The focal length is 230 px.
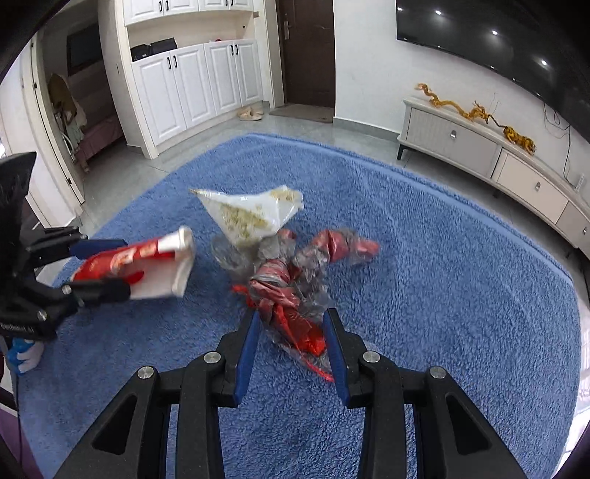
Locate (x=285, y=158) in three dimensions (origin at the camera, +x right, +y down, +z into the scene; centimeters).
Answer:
(-0.7, -12.1, 26.0)

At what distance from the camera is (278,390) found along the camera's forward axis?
10.6 centimetres

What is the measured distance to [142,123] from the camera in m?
1.299

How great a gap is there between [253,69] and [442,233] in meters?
2.675

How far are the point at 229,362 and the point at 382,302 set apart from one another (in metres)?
0.103

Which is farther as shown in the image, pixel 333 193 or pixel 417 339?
pixel 333 193

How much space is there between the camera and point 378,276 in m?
0.149

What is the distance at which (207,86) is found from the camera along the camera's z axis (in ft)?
5.141

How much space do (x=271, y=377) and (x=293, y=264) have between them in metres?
0.066

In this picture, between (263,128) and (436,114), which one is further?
(263,128)

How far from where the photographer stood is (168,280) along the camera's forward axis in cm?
12.5

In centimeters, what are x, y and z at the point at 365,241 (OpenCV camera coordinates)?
(5.1, -1.1, 15.0)

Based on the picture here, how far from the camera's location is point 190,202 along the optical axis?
0.215m

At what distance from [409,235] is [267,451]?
0.601 feet

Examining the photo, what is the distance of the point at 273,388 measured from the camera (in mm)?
107

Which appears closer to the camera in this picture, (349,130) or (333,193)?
(333,193)

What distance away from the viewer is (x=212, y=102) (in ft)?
5.665

